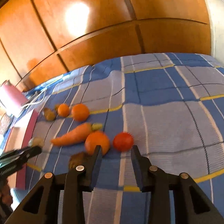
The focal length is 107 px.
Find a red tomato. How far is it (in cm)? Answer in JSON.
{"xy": [123, 142], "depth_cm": 14.8}
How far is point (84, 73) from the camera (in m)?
0.38
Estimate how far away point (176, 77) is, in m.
0.24
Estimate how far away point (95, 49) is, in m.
0.40
